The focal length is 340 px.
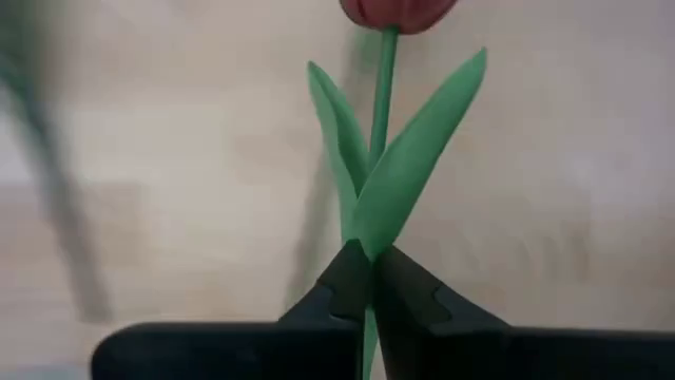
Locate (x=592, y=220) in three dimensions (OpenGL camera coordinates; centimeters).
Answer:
(11.0, -1.2, -14.6)

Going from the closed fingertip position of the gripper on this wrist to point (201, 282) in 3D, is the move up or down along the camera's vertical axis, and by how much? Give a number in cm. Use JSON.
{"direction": "down", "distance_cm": 3.0}

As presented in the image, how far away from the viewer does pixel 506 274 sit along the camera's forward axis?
0.496 ft

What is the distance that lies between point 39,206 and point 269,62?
17.1 centimetres

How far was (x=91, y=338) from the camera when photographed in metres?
0.19

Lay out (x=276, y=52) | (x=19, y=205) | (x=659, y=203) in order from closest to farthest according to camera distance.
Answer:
1. (x=659, y=203)
2. (x=276, y=52)
3. (x=19, y=205)

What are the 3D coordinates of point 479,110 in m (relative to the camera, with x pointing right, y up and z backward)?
(0.066, 0.039, -0.160)

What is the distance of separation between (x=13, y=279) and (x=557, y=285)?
30.5 cm

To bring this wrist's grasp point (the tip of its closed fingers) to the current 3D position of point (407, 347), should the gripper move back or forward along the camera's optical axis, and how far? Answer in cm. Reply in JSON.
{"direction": "back", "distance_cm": 4.2}

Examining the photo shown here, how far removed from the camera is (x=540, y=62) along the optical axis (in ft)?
0.51

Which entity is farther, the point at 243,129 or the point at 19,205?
the point at 19,205

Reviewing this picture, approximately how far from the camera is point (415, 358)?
0.06 meters

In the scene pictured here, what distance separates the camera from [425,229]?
0.16m

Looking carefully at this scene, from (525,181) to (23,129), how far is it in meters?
0.30

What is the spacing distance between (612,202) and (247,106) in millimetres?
181

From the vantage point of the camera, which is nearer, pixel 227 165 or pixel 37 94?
pixel 227 165

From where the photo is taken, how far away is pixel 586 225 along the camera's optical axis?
0.15 m

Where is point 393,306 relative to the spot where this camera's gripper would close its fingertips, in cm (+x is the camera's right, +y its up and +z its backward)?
(0.2, -0.7, 3.3)

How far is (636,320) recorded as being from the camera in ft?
0.46

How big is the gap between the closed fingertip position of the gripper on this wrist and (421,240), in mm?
59

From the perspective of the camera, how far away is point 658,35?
0.15 metres

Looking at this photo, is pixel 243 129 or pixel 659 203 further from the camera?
pixel 243 129

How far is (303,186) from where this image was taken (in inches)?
6.89

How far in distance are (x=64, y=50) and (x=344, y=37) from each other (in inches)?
7.25

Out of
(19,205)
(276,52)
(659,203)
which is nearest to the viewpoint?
(659,203)

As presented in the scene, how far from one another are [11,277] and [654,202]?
1.143ft

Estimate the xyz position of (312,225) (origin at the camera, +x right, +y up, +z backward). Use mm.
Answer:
(-13, -17, -172)
